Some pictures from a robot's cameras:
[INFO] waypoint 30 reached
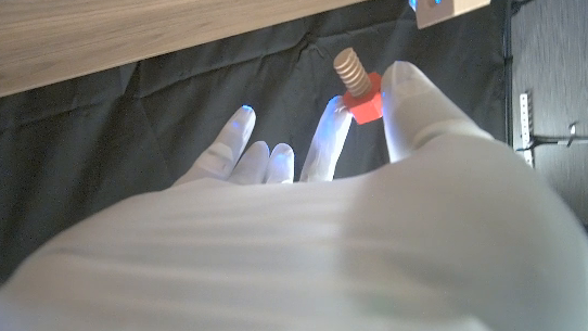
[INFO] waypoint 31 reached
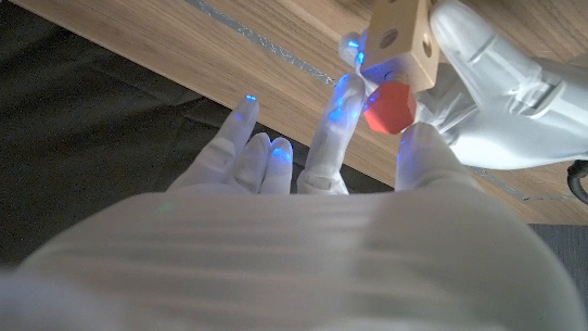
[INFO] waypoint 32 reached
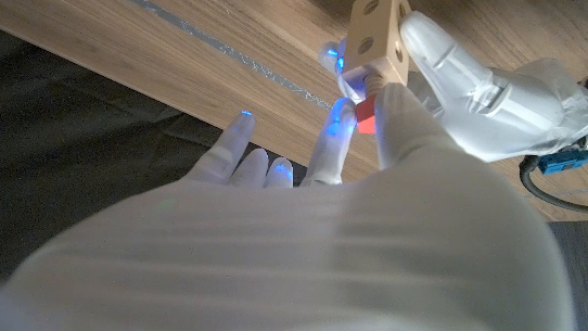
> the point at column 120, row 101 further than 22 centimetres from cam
yep
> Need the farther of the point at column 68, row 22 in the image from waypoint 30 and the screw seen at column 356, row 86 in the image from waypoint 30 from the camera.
the point at column 68, row 22 in the image from waypoint 30
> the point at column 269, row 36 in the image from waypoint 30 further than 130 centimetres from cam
nope
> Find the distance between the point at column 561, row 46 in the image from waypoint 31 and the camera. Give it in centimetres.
27.5 centimetres
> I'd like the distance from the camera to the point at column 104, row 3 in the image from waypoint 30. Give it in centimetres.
27.8 centimetres
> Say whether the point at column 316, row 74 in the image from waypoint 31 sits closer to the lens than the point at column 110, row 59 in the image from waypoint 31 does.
yep
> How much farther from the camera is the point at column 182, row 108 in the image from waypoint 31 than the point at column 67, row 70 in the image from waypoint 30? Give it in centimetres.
16.1 centimetres
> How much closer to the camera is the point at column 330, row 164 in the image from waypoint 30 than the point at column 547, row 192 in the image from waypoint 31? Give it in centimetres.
44.3 centimetres
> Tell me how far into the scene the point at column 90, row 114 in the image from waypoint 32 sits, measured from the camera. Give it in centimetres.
47.8 centimetres
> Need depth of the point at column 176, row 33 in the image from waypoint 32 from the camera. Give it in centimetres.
36.5 centimetres
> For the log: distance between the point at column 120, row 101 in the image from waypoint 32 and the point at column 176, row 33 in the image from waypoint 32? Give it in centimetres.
24.9 centimetres
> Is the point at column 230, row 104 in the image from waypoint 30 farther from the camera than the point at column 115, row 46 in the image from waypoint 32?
yep
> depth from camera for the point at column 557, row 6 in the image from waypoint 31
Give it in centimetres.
24.3 centimetres
